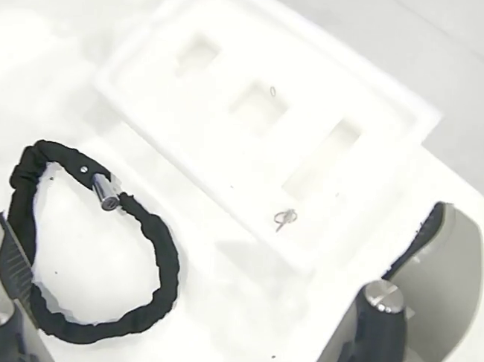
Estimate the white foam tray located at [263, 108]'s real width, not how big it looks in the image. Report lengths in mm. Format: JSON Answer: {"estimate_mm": 207}
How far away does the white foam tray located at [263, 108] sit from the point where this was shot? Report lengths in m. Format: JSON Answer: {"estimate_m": 0.361}
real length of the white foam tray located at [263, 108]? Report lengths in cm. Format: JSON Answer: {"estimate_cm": 30.2}
